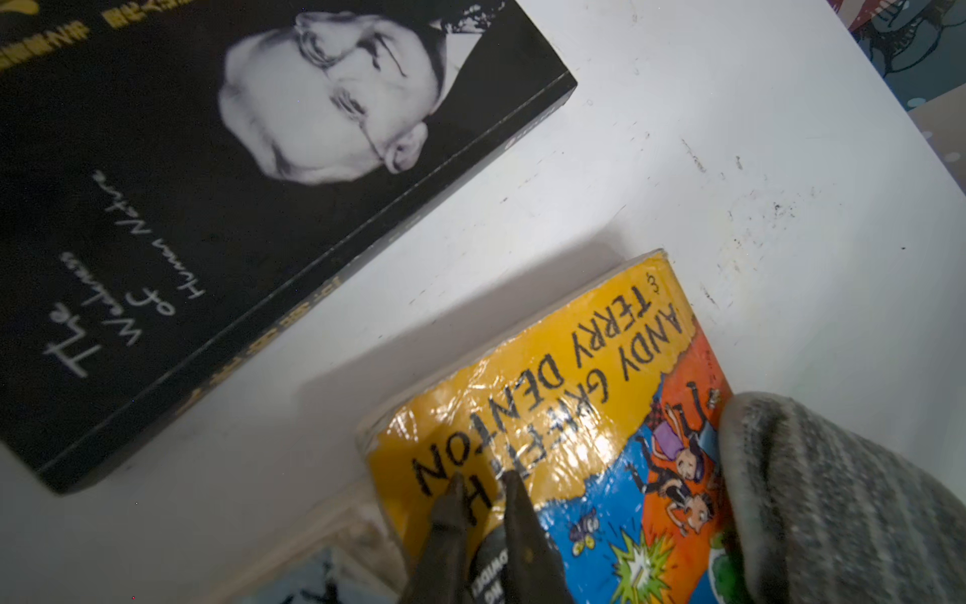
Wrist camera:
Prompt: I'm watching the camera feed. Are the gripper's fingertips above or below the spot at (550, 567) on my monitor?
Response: above

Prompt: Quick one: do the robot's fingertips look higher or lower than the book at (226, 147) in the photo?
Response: lower

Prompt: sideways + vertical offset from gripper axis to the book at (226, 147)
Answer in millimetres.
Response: 73 mm left, 80 mm up

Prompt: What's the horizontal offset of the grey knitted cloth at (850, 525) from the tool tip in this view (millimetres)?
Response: 115 mm right

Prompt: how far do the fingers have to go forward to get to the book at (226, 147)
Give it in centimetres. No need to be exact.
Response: 4 cm

